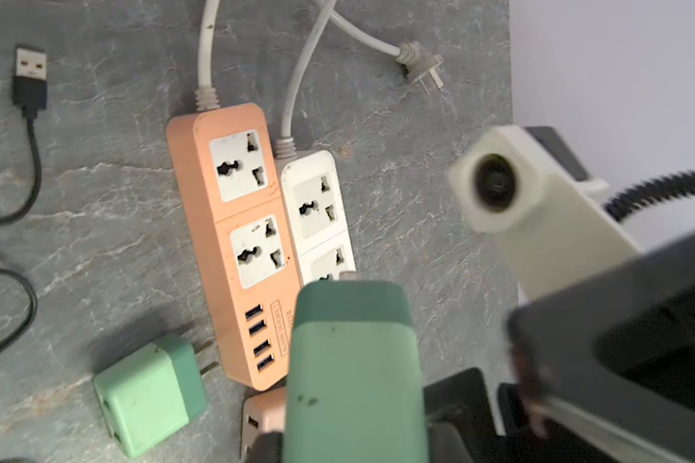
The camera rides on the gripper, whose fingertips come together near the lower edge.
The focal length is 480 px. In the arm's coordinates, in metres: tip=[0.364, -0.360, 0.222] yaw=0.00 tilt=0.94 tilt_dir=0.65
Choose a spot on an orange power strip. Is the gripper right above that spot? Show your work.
Orange power strip: at (236, 237)
Spot straight below the gripper: (34, 312)
Gap right in the image ≈ 0.092 m
Gap up in the image ≈ 0.031 m
Image right, in the arm's axes = (cos(yaw), sin(yaw)) = (cos(0.00), sin(0.00)) = (1.000, 0.000)
Image up, in the arm's axes = (-sin(yaw), cos(yaw)) = (0.000, 1.000)
Move = gap right × image right + gap up × image up = 0.092 × (1.000, 0.000) + 0.031 × (0.000, 1.000) = (0.092, 0.031) m
Goal = tip + move = (0.364, -0.360) + (0.092, 0.031) = (0.456, -0.329) m
Length of the move = √(0.092² + 0.031²) = 0.097 m
Lined up (within 0.02 m)? 0.097 ≥ 0.02, so no
